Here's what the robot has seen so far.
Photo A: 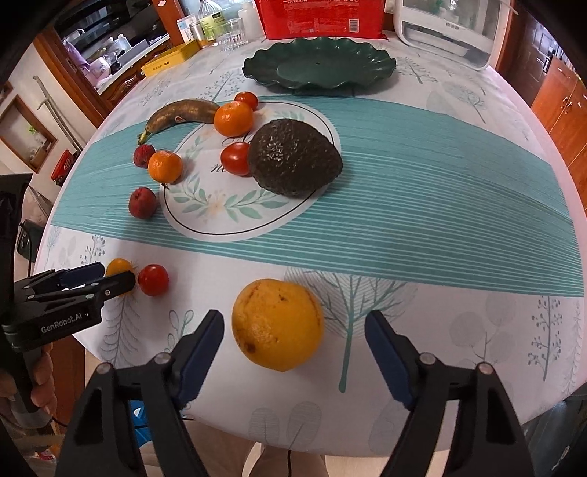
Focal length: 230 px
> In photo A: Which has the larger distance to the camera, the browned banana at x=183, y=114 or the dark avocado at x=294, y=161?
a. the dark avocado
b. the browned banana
b
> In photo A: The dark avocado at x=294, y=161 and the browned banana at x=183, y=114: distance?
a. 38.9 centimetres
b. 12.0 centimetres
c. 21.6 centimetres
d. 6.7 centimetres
c
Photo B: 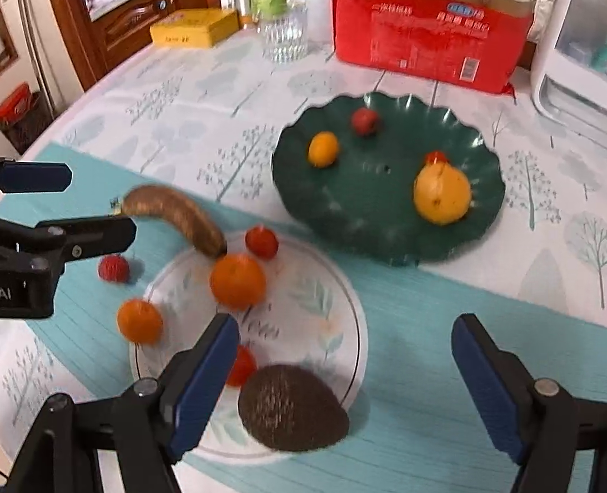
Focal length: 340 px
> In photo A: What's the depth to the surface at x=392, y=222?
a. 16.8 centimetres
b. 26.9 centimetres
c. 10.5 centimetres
a
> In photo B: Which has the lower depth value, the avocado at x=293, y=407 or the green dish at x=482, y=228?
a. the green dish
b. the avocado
b
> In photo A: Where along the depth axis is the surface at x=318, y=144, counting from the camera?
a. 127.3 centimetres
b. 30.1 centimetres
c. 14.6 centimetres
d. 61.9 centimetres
c
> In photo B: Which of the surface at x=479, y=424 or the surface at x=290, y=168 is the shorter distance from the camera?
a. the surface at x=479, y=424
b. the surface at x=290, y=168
a
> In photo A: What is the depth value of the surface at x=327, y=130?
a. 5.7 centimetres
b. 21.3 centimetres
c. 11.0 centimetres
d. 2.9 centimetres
b
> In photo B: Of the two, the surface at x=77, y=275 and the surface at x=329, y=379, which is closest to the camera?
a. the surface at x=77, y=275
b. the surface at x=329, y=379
b
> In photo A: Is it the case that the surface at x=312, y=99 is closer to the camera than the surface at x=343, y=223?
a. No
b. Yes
a
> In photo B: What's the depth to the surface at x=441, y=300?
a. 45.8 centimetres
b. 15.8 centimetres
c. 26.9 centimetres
c
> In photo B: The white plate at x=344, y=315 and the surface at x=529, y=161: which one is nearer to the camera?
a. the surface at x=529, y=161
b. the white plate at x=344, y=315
b
